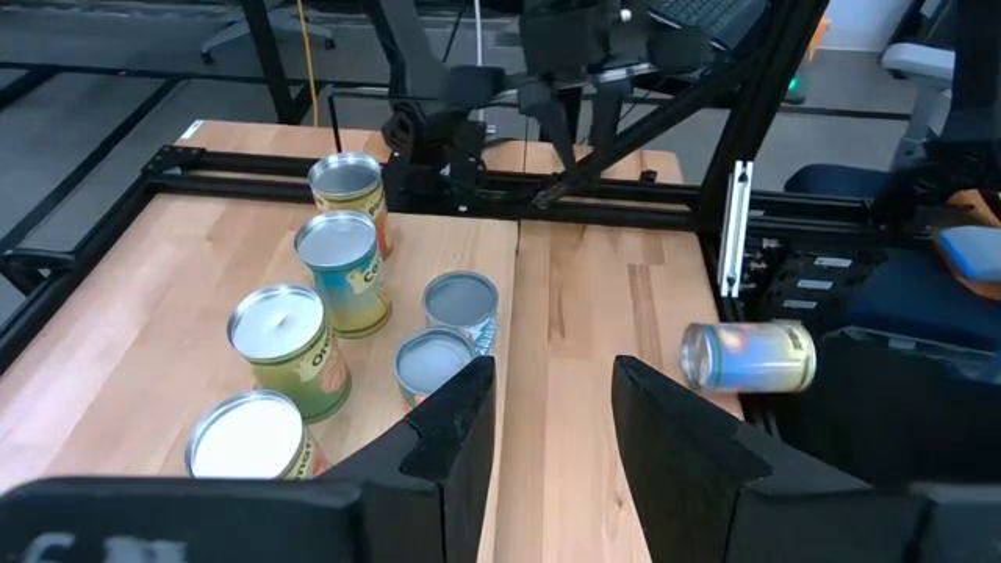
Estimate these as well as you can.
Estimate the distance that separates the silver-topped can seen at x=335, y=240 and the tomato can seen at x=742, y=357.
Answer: 37.0 cm
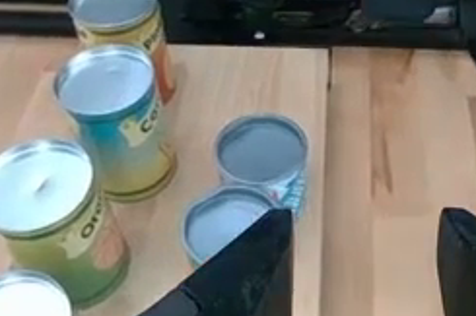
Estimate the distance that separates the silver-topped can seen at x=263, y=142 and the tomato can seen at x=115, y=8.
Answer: 15.5 cm
